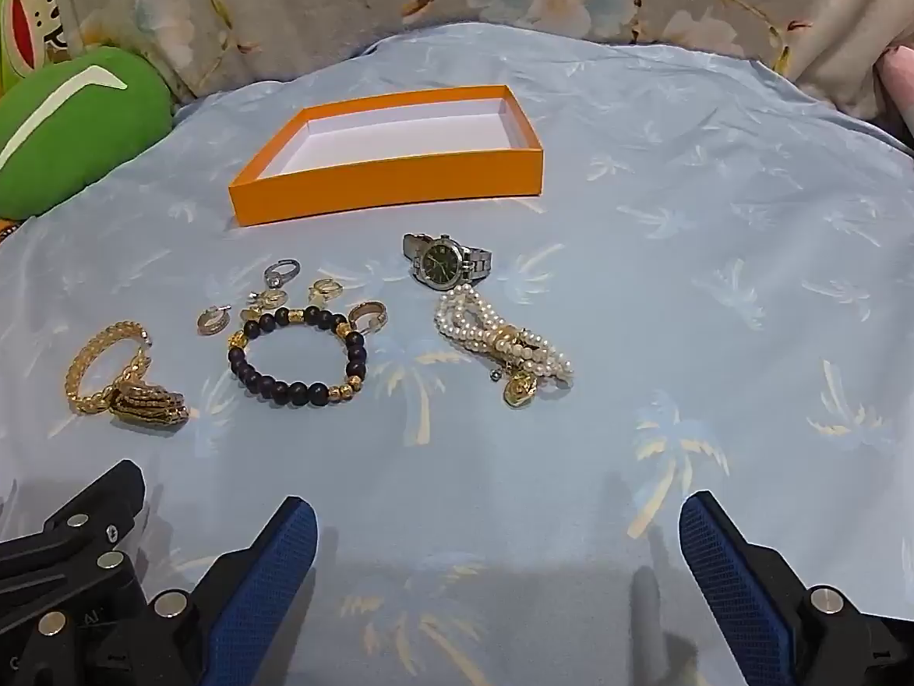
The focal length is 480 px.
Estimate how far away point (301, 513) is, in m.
0.105
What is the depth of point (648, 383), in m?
0.178
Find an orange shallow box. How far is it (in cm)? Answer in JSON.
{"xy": [450, 141], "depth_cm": 37.6}
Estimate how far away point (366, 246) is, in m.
0.256
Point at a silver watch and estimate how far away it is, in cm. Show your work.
Location: (446, 264)
Edge pixels: (413, 263), (490, 263)
Size in the image = 490 - 413 = 77 px
True size ≈ 3.7 cm
Distance = focal length × true size / size in the image = 480 × 3.7 / 77 = 23.1 cm
